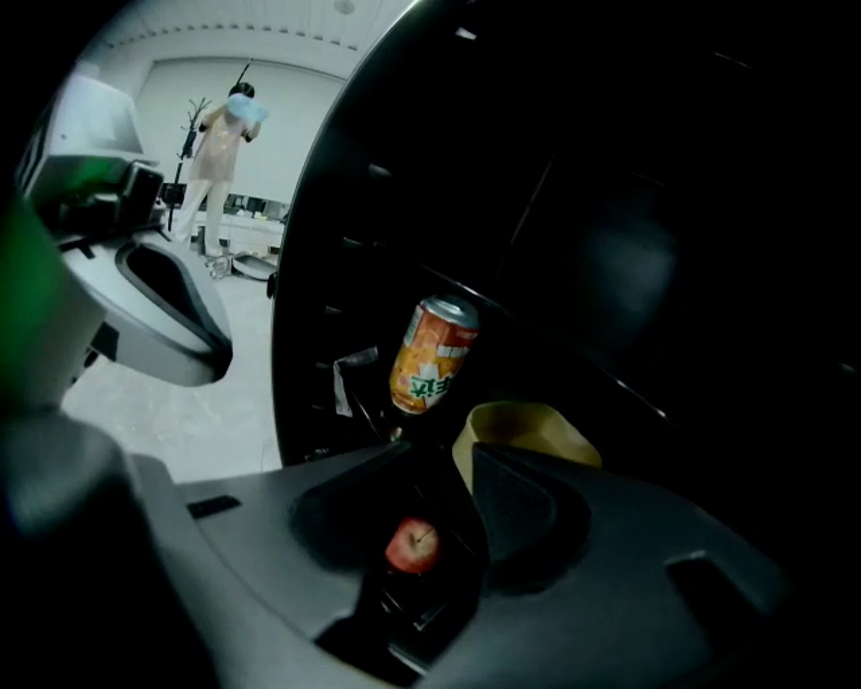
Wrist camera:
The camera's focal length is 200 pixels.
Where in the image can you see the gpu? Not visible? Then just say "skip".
skip
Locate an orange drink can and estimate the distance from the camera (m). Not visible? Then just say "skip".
(435,354), 0.171 metres
